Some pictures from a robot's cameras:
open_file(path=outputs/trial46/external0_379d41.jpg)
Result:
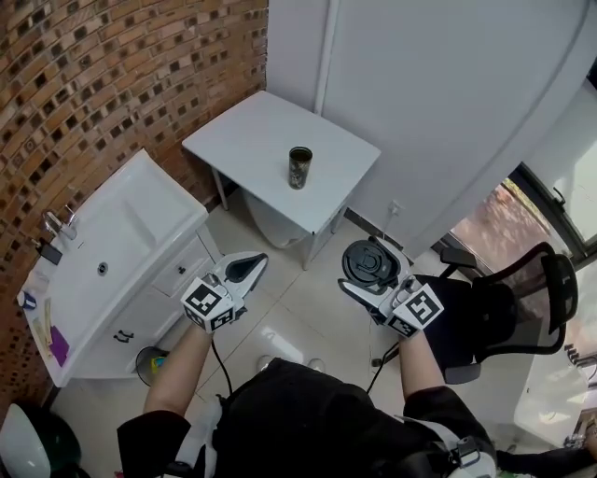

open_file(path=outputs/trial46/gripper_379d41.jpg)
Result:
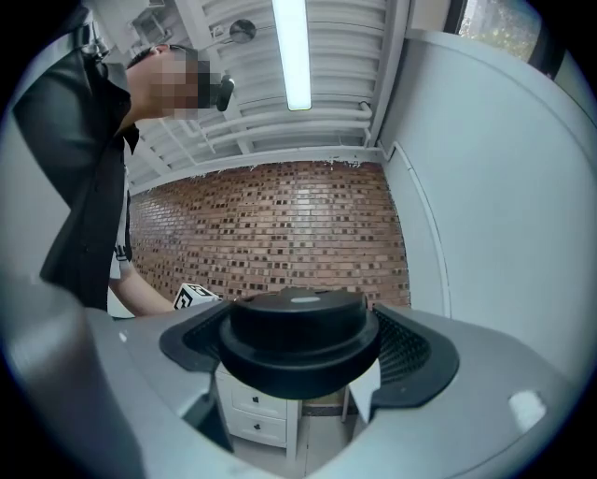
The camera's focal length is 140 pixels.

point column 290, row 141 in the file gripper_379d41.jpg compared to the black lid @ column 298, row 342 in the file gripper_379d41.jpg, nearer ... the black lid @ column 298, row 342 in the file gripper_379d41.jpg
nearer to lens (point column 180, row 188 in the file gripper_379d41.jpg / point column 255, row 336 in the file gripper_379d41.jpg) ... point column 255, row 336 in the file gripper_379d41.jpg
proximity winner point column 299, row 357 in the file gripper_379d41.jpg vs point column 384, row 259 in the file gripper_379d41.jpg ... point column 299, row 357 in the file gripper_379d41.jpg
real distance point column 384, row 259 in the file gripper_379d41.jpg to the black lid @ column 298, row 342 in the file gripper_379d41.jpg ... 121.9 centimetres
